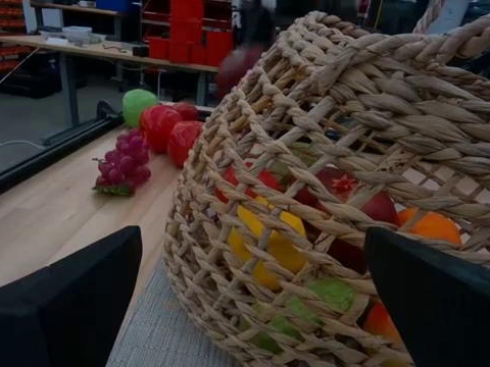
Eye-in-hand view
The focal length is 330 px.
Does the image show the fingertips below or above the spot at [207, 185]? below
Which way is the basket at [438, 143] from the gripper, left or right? right
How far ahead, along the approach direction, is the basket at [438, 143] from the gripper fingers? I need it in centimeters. 3.1
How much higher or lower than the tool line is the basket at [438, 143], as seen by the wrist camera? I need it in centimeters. up: 2.7
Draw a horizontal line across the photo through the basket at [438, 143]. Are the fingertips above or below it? below
